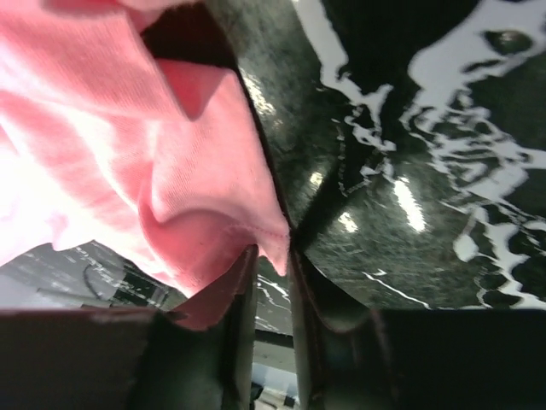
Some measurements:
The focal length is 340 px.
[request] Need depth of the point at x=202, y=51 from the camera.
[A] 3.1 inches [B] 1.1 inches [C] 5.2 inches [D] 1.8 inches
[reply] A
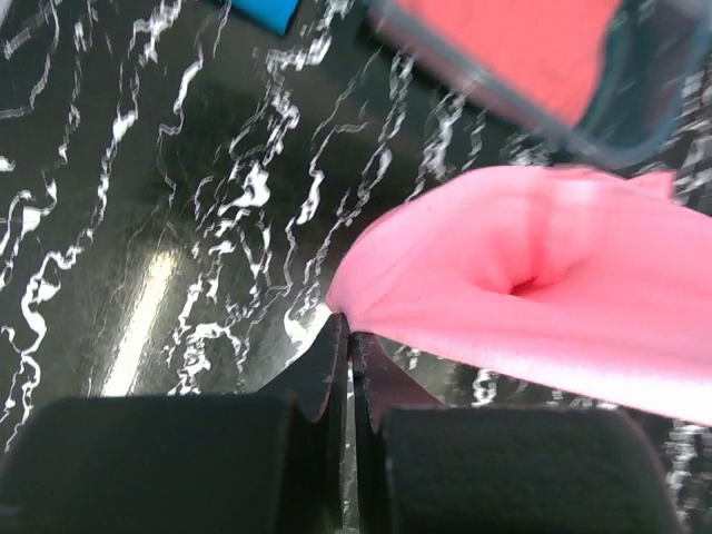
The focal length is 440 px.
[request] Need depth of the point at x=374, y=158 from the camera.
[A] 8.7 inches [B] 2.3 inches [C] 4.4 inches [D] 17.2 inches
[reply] D
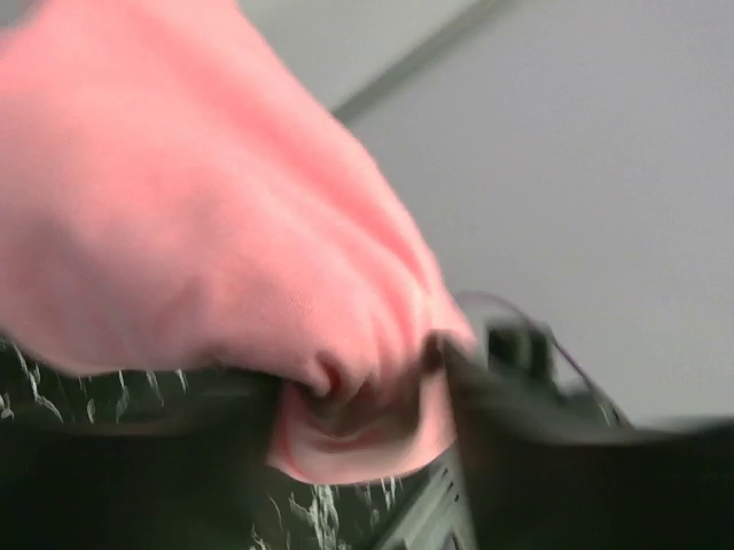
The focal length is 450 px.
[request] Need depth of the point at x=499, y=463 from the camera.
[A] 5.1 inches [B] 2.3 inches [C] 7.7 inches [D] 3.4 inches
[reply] D
